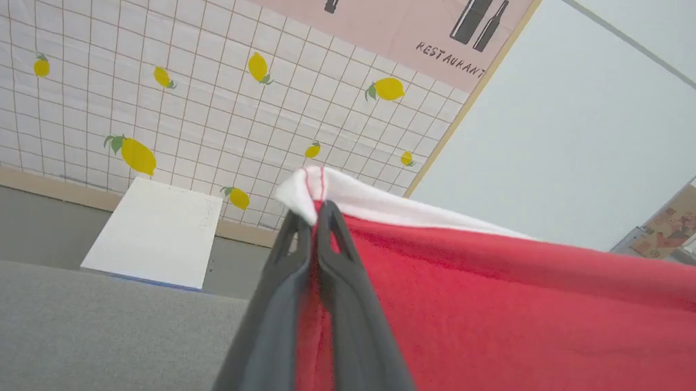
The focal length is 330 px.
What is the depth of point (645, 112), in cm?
100.2
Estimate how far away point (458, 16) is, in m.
0.652
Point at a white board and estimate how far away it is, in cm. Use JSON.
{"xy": [153, 246], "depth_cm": 68.9}
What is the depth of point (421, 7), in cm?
64.1
